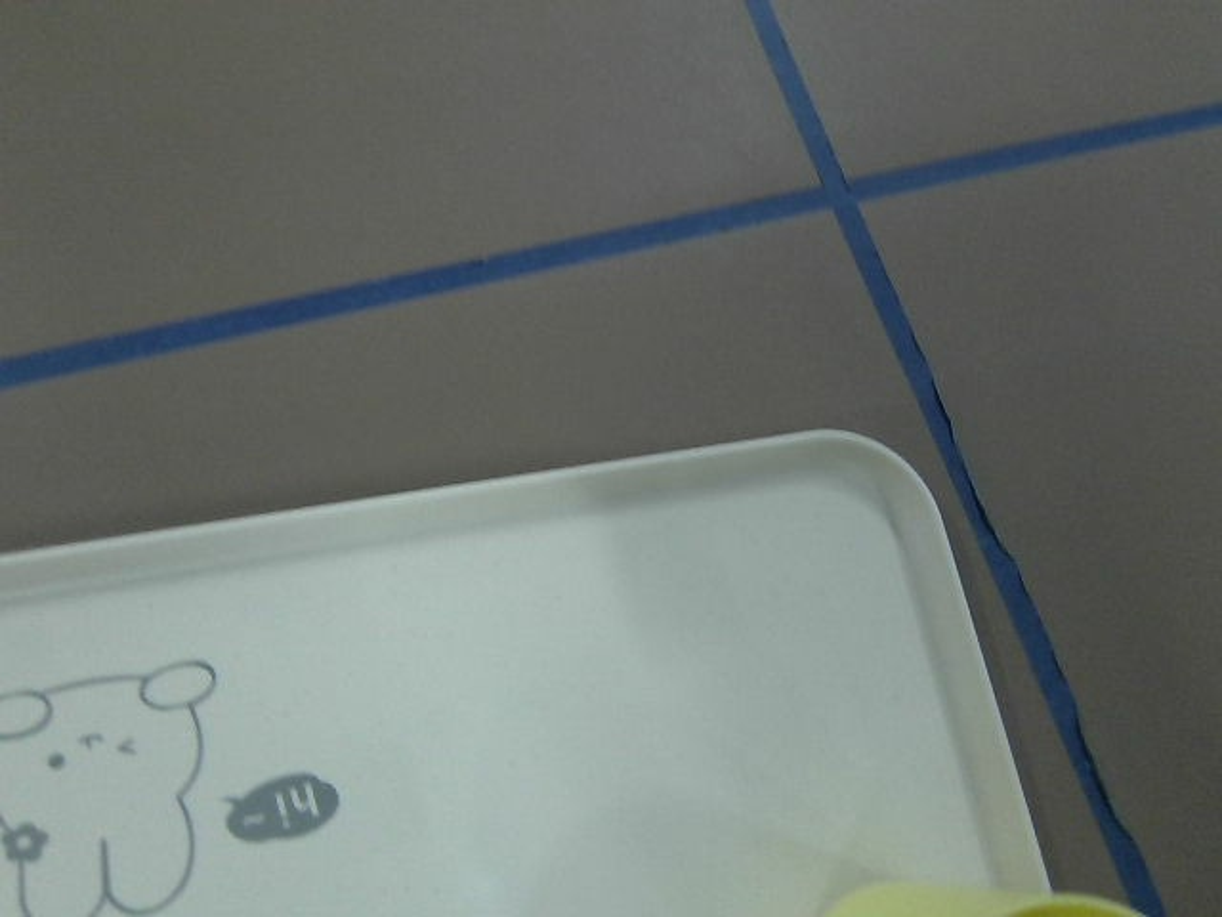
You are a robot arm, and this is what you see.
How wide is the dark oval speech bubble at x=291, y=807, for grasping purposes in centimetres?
Width-wise, the dark oval speech bubble at x=291, y=807 comes in at 1.5 centimetres.
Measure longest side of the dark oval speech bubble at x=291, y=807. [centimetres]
The maximum extent of the dark oval speech bubble at x=291, y=807 is roughly 2.9 centimetres.
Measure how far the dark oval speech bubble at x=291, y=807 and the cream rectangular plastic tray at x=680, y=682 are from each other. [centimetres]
Measured in 3D, the distance from the dark oval speech bubble at x=291, y=807 to the cream rectangular plastic tray at x=680, y=682 is 11.3 centimetres.
